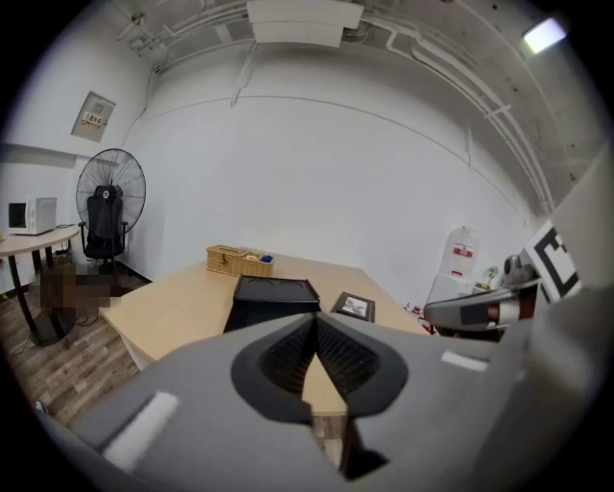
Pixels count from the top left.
The point at (x=229, y=179) sits 104.0 cm from the camera.
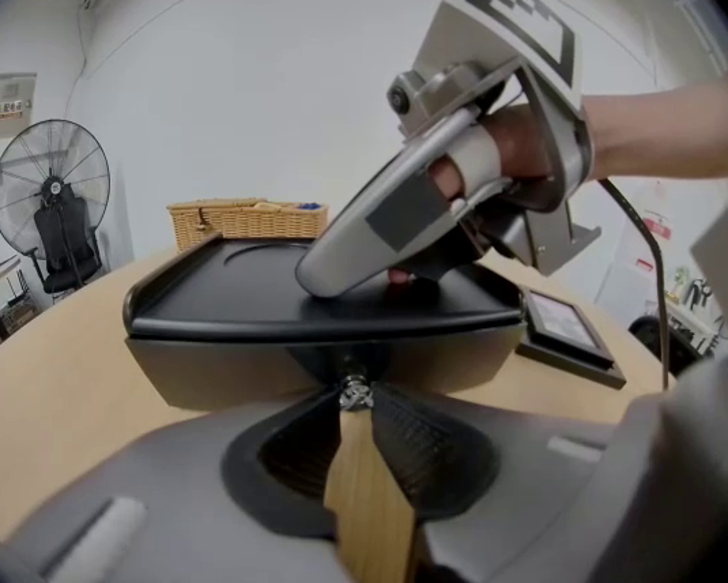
The point at (x=238, y=303) sits 9.5 cm from the camera.
